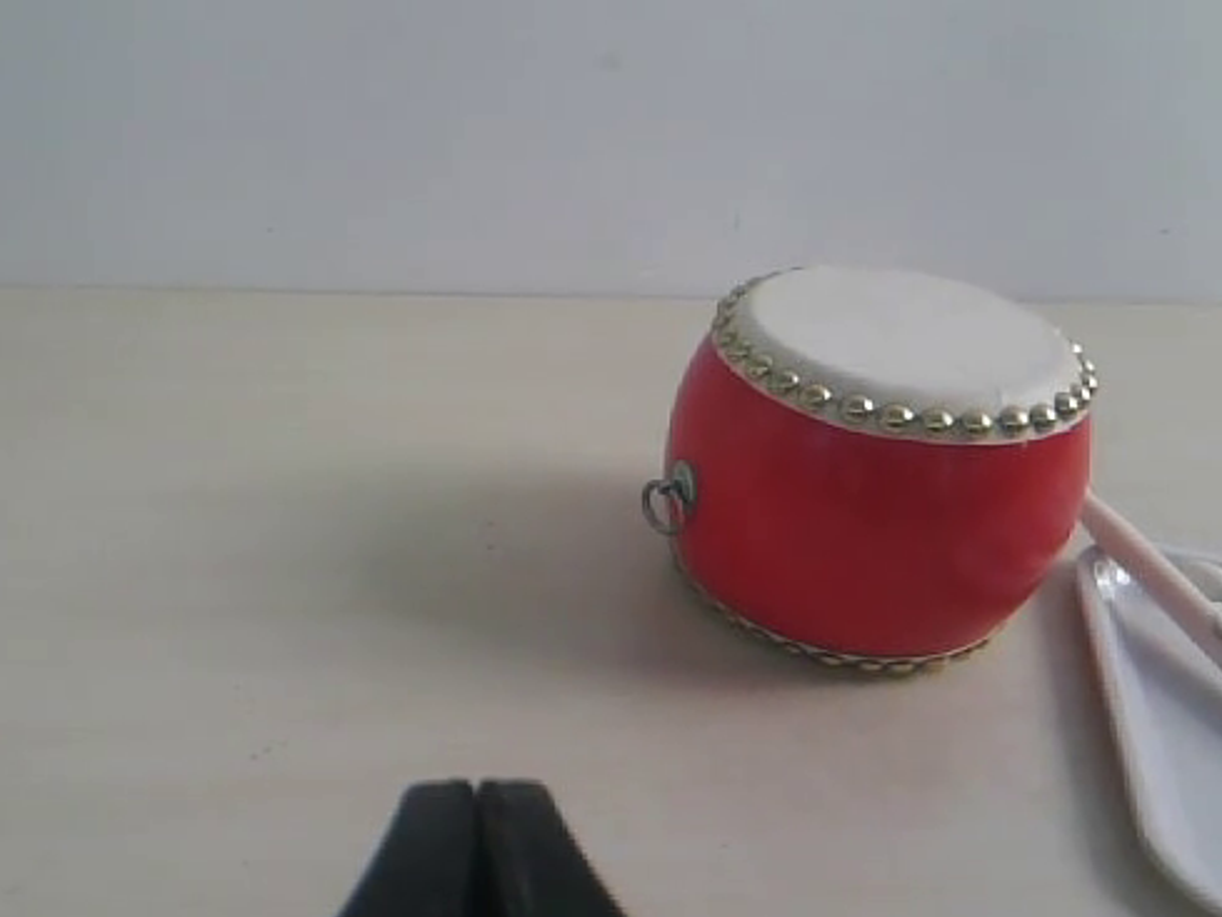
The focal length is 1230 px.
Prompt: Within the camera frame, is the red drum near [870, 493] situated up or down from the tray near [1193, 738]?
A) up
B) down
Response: A)

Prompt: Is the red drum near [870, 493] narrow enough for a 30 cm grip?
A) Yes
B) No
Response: A)

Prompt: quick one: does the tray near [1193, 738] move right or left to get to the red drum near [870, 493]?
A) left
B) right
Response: A)

